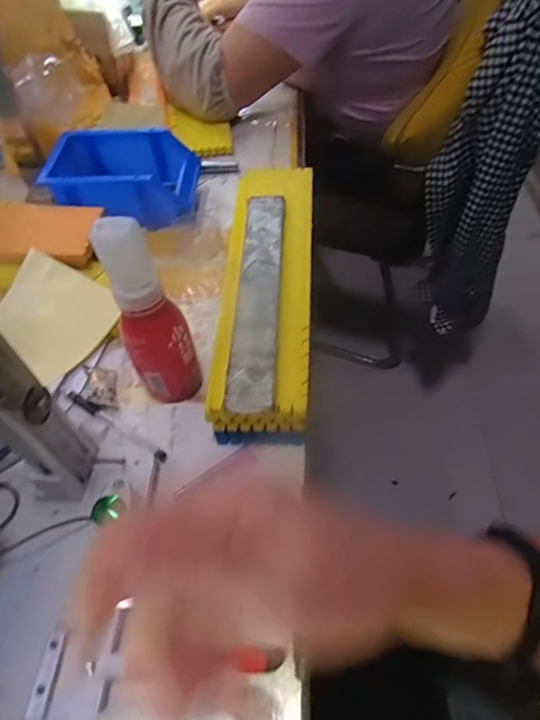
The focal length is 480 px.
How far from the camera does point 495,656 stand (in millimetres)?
269

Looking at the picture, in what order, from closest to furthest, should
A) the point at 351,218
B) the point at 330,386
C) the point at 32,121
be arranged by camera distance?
the point at 32,121
the point at 351,218
the point at 330,386

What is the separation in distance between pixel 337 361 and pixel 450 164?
2.294ft

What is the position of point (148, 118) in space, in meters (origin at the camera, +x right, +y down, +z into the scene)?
(-0.171, -0.342, 0.681)

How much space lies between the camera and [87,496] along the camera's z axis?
402mm

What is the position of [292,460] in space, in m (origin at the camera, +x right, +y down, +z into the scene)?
(0.020, 0.089, 0.422)

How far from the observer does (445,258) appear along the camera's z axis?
3.231ft

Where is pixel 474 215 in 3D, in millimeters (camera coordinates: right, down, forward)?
(383, -270, 888)

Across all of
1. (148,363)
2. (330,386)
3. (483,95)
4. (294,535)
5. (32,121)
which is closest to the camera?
(294,535)

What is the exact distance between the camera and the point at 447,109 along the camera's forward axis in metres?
0.82

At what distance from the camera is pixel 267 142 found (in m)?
0.76

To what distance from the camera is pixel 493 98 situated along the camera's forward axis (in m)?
0.76

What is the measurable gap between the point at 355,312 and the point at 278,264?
1.06 meters

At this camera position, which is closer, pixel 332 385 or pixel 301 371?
pixel 301 371

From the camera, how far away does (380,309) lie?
1.42 meters

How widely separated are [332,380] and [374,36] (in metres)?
0.89

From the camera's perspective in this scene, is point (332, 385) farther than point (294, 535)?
Yes

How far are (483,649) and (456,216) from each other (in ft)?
2.64

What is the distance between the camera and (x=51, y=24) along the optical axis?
0.65 meters

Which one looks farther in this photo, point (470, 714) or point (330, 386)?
point (330, 386)

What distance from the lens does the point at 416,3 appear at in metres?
0.75

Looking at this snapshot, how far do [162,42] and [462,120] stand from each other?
1.678 ft

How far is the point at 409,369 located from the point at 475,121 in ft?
2.46
